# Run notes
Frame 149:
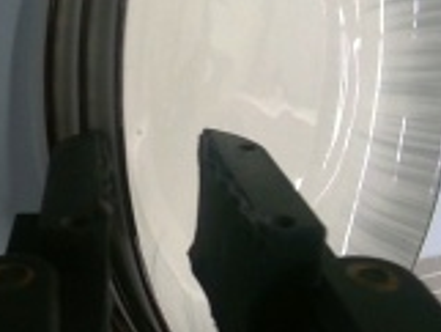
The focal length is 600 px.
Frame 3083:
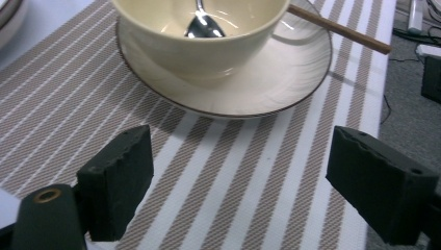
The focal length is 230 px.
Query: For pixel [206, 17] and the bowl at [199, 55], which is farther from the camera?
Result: pixel [206, 17]
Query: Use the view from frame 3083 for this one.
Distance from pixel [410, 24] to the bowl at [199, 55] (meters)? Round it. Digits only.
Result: 1.73
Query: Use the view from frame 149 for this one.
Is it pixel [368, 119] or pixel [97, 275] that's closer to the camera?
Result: pixel [97, 275]
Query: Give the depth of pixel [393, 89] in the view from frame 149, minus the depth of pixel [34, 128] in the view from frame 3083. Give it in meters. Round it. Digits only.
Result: 0.08
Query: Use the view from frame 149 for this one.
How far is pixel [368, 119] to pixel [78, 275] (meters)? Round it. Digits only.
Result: 0.18
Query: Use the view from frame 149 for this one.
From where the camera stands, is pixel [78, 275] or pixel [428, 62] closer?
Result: pixel [78, 275]
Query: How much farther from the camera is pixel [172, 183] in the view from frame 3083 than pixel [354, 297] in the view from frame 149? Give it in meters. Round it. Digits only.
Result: 0.09
